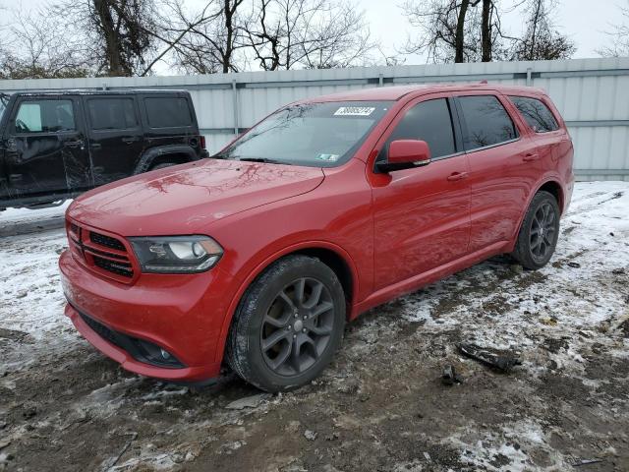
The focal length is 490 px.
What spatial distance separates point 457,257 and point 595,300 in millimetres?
1300

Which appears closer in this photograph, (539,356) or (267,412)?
(267,412)

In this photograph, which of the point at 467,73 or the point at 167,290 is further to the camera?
the point at 467,73

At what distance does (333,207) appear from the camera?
289cm

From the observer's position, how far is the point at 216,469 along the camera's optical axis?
2.26 metres

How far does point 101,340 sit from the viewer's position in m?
2.78

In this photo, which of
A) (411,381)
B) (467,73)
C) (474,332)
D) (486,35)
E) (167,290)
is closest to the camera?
(167,290)

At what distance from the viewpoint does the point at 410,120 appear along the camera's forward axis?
3.54m

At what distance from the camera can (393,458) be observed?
2.31 meters

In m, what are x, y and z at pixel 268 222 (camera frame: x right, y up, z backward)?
(-0.24, 0.07, -2.59)

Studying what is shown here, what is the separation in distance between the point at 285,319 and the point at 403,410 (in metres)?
0.81

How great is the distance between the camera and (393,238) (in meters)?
3.25

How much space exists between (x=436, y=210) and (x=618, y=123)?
9.03 metres

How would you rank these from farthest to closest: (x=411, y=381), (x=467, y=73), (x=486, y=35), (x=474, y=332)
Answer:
(x=486, y=35), (x=467, y=73), (x=474, y=332), (x=411, y=381)

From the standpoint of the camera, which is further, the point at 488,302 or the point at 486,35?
the point at 486,35

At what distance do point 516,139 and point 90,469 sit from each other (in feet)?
13.4

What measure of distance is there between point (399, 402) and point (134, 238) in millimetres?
1683

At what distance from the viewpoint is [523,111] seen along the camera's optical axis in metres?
4.68

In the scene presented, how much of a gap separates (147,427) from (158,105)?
621 centimetres

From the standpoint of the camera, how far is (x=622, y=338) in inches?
136

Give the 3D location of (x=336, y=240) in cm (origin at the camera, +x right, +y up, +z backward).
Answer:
(13, -3, -290)

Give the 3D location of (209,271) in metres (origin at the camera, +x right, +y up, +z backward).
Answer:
(-0.51, -0.18, -2.42)

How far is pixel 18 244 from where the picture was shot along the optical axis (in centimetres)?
620
